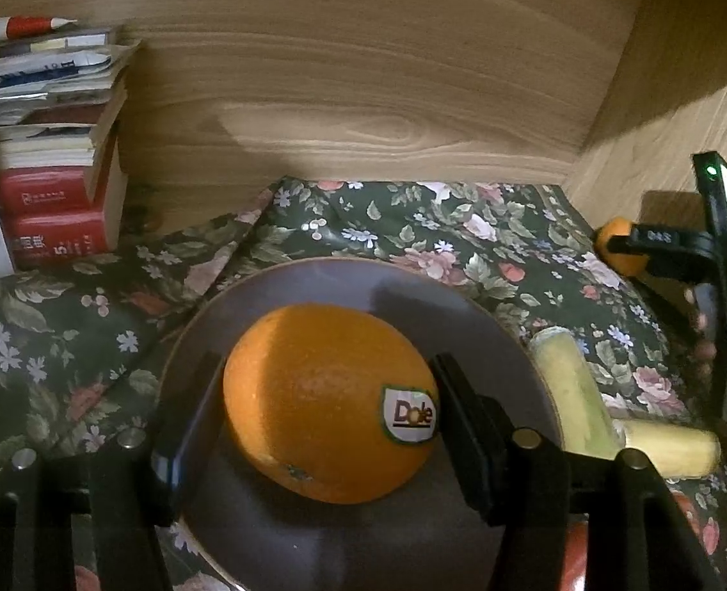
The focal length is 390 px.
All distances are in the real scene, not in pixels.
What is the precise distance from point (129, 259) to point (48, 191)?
0.202 feet

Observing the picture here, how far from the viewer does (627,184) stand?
0.383 meters

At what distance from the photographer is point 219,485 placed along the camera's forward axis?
13.5cm

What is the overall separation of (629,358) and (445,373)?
10.35 inches

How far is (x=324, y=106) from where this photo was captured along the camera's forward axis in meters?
0.288

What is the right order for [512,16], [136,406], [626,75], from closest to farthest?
1. [136,406]
2. [512,16]
3. [626,75]

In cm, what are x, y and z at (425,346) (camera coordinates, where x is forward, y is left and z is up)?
(21.9, -3.5, -2.9)

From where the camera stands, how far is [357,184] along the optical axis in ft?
1.076

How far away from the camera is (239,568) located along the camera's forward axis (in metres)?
0.110

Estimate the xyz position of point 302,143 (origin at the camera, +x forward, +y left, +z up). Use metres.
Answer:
(0.305, 0.050, 0.125)

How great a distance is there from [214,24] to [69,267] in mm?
185

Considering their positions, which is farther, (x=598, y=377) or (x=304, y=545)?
(x=598, y=377)

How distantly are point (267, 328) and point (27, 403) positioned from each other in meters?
0.138

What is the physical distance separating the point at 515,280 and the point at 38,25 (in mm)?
389

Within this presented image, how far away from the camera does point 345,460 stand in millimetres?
90

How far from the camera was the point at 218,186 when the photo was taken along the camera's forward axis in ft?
0.984

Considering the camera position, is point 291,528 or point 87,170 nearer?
point 291,528

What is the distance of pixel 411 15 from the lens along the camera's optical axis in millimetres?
251

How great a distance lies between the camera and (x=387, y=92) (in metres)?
0.298

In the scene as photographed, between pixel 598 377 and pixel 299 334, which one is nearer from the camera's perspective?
pixel 299 334

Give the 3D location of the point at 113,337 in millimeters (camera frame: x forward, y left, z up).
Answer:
(159, 118, -22)

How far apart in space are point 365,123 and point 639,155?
0.330 meters

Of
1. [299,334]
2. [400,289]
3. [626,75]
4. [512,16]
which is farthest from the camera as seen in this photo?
[626,75]
